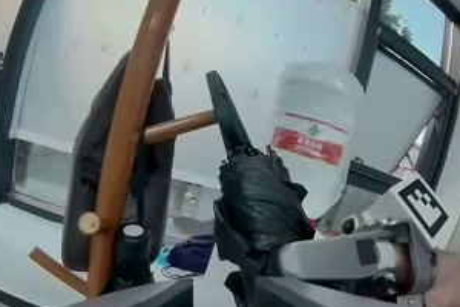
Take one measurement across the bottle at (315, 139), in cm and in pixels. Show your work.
Real size ~ 21.0 cm
Edges: (273, 132), (349, 145)
Size in the image = sqrt((349 - 273)**2 + (145 - 132)**2) = 77 px
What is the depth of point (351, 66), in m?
1.104
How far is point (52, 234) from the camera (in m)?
0.915
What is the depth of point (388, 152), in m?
1.420
